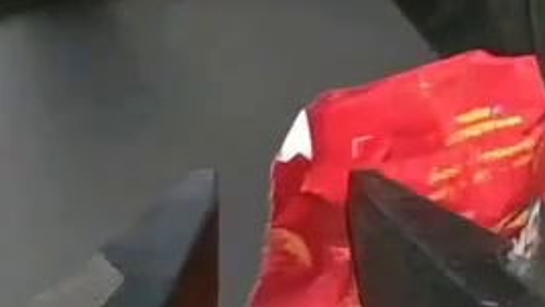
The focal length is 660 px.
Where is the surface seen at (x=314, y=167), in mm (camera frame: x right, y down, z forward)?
(6, 2, 104)

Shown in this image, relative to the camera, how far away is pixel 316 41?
38.5cm

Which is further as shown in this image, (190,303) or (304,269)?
(304,269)

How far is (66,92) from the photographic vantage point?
0.357 m

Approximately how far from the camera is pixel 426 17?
0.146 meters

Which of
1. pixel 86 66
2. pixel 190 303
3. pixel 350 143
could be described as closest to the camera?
pixel 190 303

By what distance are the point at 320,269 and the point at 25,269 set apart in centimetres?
20.5

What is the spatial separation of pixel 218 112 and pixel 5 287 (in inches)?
5.27

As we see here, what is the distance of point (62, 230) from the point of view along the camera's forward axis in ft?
0.957

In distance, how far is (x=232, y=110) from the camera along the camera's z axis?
34.5 cm

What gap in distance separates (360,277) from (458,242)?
0.098 feet

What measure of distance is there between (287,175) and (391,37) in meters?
0.300

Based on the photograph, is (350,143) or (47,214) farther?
(47,214)

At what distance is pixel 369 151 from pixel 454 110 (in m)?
0.017

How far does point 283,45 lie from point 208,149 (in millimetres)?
92

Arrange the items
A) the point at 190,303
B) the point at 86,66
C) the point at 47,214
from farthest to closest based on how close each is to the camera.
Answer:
the point at 86,66
the point at 47,214
the point at 190,303

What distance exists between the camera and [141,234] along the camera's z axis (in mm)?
81

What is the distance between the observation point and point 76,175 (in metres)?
0.315

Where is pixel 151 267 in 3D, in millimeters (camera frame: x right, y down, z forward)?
(-13, 12, 72)

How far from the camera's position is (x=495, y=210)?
114 millimetres

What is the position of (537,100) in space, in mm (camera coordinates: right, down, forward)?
(45, -9, 116)

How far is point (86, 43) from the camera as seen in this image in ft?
1.273
